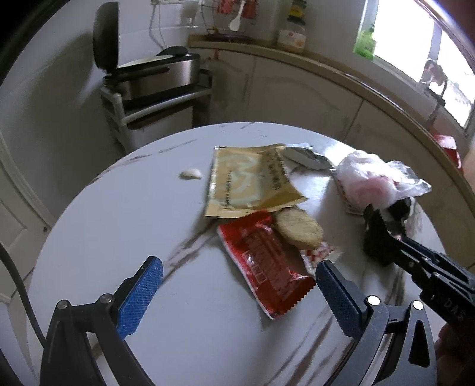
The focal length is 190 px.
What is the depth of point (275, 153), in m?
0.183
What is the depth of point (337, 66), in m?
0.708
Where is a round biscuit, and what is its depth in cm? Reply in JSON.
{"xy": [300, 229], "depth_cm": 12.8}
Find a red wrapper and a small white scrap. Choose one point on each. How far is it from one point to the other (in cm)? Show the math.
Red wrapper: pixel (267, 267), depth ≈ 12.3 cm
Small white scrap: pixel (191, 174), depth ≈ 17.7 cm
Difference across the image ≈ 9.7 cm
Depth difference = 17.7 - 12.3 = 5.4 cm
Total distance = sqrt(difference across the image^2 + depth difference^2) = sqrt(9.7^2 + 5.4^2) = 11.1 cm
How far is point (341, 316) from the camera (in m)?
0.072
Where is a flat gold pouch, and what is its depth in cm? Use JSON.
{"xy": [246, 178], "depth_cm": 16.9}
